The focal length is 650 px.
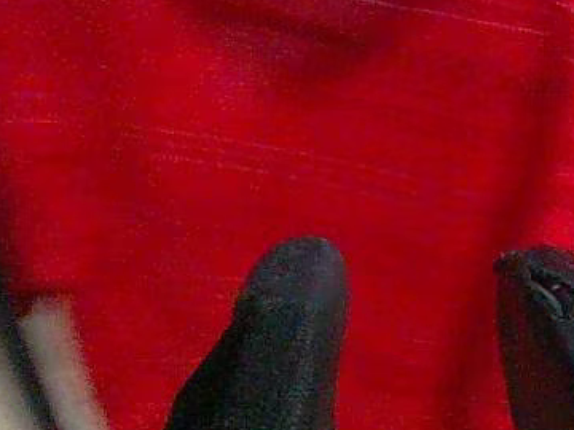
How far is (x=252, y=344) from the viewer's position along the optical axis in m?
0.07

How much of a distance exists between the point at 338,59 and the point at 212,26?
0.05 meters

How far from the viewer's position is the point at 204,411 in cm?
6.6

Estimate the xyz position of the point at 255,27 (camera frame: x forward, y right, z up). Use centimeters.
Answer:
(25.4, -1.1, 7.2)

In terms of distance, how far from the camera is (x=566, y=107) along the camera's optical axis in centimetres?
22.0

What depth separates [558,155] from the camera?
8.94 inches

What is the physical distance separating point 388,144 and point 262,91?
0.06m

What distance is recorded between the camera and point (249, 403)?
0.06 meters

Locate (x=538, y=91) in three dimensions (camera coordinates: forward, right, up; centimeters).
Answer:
(22.7, 9.1, 4.5)

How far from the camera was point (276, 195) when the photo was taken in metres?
0.29

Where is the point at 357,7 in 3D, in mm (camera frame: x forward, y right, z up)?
(235, 26, 75)

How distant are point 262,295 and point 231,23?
19.6 centimetres

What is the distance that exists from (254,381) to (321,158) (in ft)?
0.70

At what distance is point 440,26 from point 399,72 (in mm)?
24

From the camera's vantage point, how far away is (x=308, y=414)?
63 mm

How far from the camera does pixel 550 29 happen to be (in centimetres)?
21.5

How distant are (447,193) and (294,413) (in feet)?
0.70

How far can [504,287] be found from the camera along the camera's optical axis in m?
0.09
